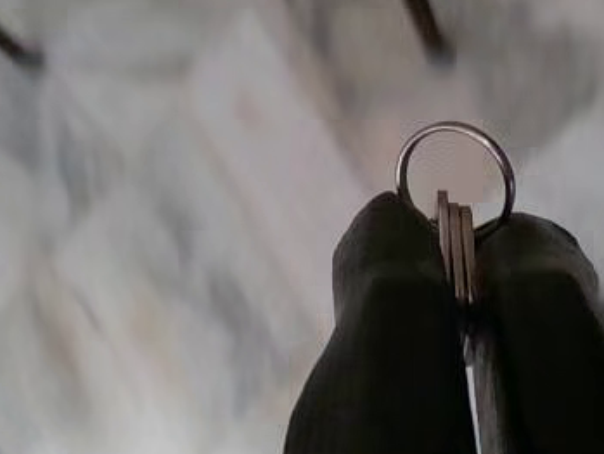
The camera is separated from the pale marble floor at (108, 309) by 82.7 centimetres.
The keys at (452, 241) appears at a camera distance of 8.6 centimetres.
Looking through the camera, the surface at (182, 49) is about 78.2 centimetres away.
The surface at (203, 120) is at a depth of 76.8 centimetres.
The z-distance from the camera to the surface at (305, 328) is 72.5 centimetres.
